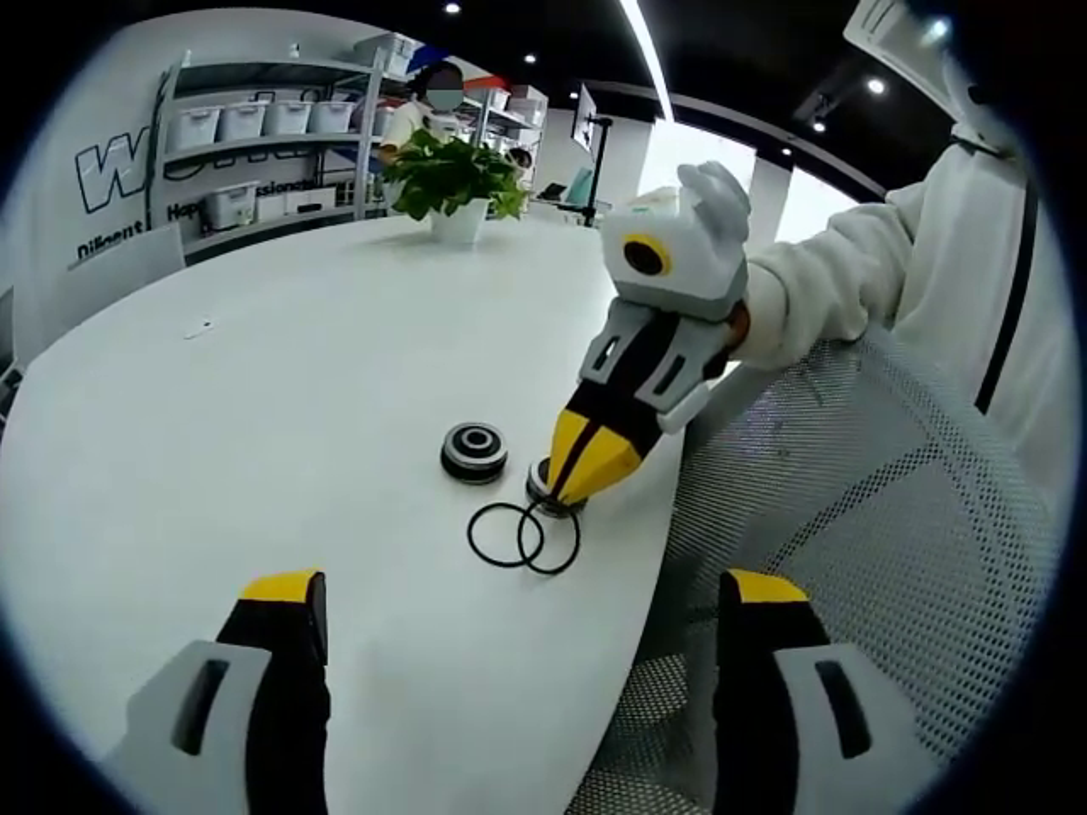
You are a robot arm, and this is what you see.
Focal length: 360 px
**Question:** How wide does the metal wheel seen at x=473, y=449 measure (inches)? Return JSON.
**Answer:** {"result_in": 1.7}

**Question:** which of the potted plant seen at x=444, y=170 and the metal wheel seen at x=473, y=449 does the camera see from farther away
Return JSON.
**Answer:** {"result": "potted plant"}

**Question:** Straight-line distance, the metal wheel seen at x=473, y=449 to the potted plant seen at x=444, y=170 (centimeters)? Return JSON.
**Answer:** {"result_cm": 76.8}

